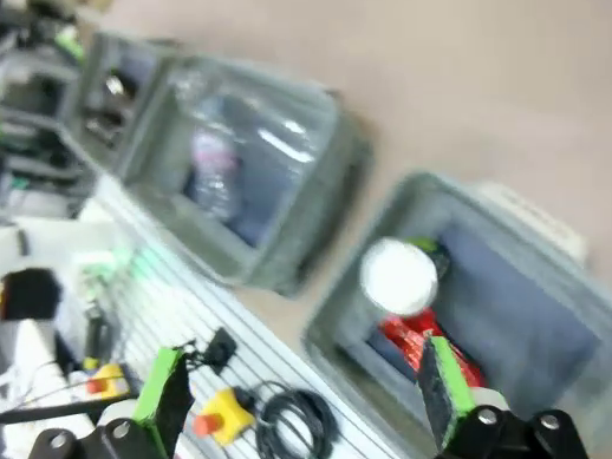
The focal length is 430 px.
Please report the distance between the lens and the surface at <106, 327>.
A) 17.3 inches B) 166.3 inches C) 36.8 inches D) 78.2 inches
C
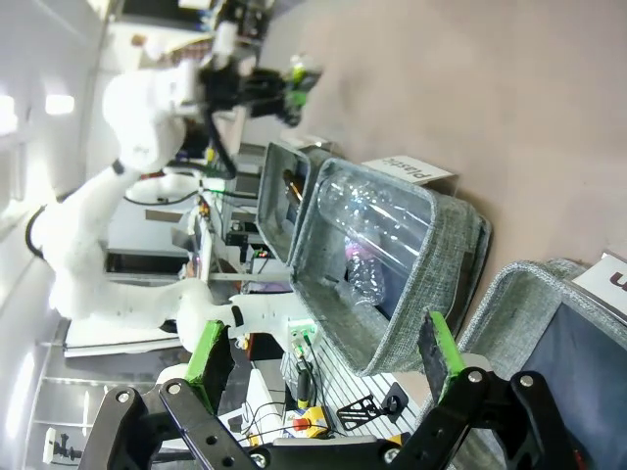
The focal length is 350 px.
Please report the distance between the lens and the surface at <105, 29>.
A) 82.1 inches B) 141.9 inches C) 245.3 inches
B
